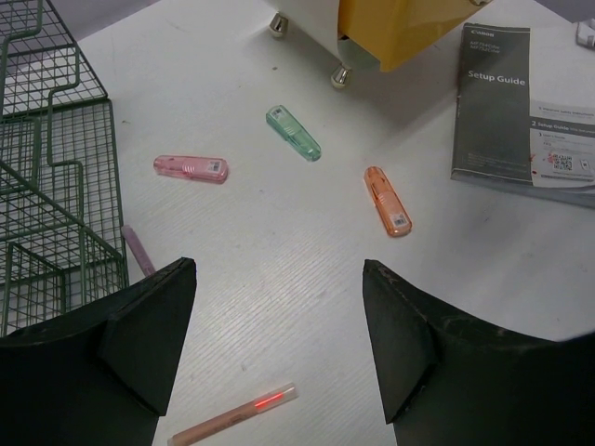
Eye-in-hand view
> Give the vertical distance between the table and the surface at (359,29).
11.9 centimeters.
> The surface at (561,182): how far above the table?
1.9 centimeters.
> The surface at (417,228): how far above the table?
0.0 centimeters.
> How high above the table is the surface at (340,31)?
10.4 centimeters.
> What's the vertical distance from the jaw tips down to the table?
22.2 centimeters.
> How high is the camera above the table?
36.7 centimeters.
